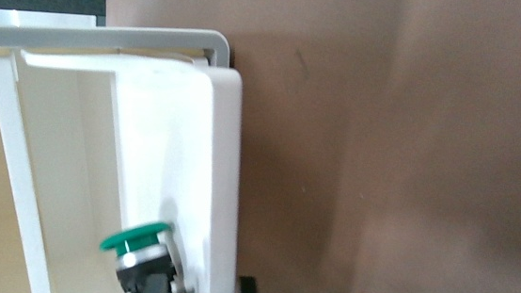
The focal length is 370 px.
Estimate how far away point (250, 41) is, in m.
0.26
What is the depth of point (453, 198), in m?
0.15
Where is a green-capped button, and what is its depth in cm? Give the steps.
Pixel: (135, 238)
Endpoints: (101, 250), (169, 228)
Span in pixels = √((169 - 101)² + (250 - 228)²) = 71 px
True span ≈ 4.1 cm
Distance from the camera = focal length · true span / span in pixels = 370 · 4.1 / 71 = 21.4 cm
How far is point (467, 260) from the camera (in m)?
0.14
